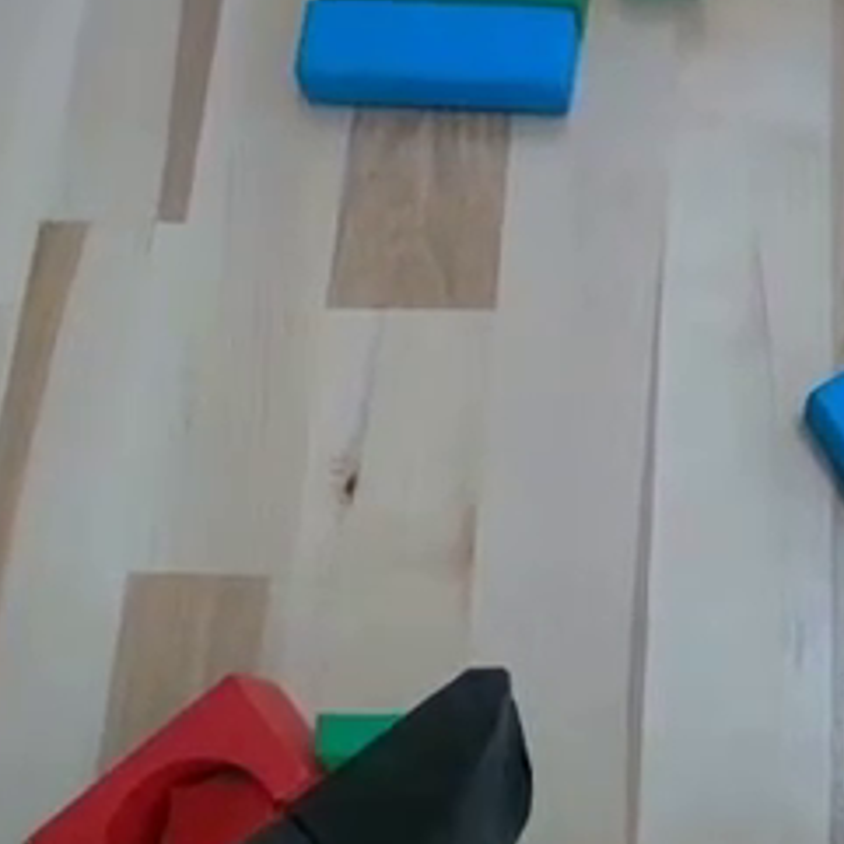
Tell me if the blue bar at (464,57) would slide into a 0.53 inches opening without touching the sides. Nope
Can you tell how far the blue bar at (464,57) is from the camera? About 30.5 centimeters
